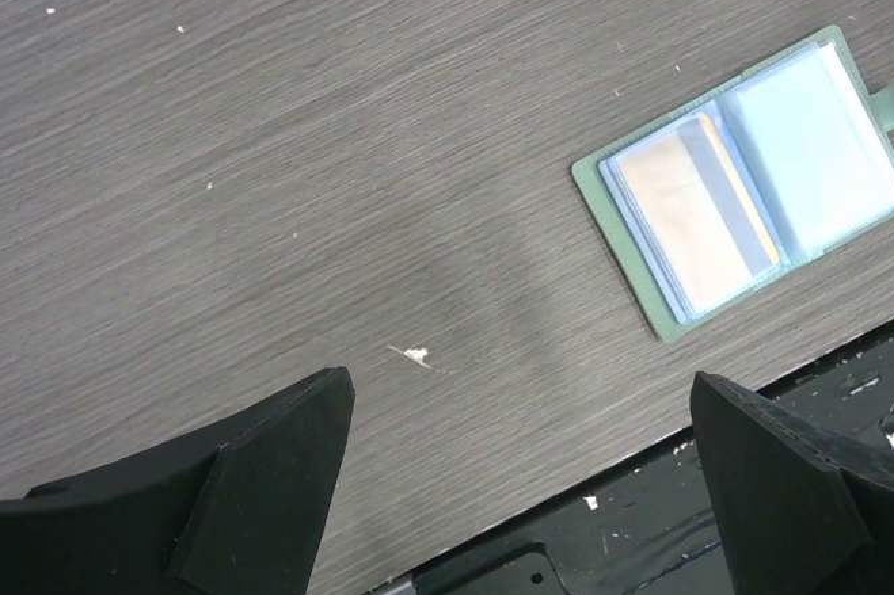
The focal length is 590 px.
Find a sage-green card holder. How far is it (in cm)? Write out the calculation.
Pixel: (760, 174)
Edges: (727, 83), (820, 255)
Apparent size = sqrt((820 - 727)^2 + (255 - 83)^2) = 196 px
Real size: about 9.9 cm
Depth = focal length * real size / apparent size = 590 * 9.9 / 196 = 29.8 cm
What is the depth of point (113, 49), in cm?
26.9
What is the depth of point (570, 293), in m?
0.301
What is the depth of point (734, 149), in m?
0.291
